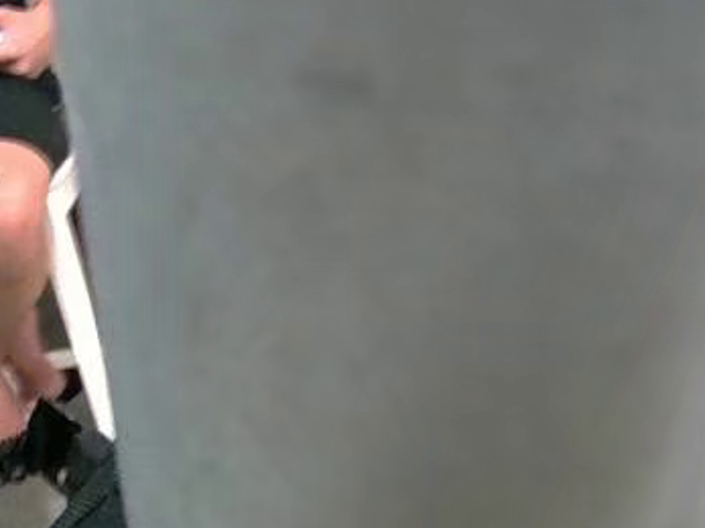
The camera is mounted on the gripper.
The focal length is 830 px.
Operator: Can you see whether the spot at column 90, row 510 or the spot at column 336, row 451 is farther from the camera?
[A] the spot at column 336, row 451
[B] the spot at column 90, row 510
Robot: [B] the spot at column 90, row 510
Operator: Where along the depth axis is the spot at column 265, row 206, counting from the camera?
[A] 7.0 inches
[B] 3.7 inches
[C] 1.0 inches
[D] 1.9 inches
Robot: [D] 1.9 inches
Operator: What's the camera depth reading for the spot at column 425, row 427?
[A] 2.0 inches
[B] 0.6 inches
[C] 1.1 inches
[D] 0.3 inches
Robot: [A] 2.0 inches
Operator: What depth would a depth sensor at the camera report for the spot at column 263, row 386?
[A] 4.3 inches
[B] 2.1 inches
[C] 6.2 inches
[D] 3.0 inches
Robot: [B] 2.1 inches
